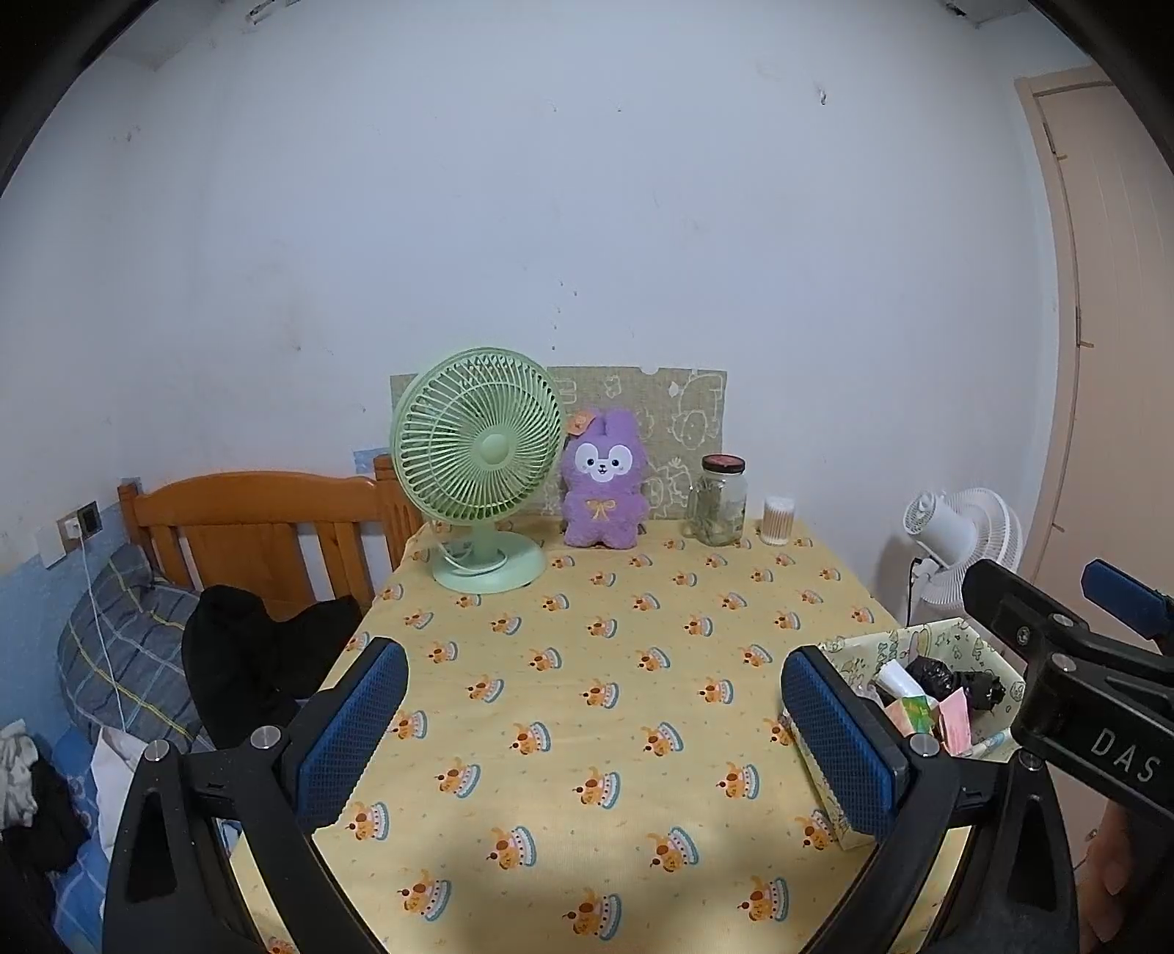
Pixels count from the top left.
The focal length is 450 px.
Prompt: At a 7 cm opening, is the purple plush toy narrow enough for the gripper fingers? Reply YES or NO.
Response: NO

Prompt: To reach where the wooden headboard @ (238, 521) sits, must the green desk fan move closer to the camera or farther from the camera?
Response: farther

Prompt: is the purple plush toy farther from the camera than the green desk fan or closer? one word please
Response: farther

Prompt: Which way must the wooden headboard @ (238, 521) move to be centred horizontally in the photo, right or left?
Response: right

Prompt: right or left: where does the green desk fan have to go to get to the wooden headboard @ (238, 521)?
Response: left

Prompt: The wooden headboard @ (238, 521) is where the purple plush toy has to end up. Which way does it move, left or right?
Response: left

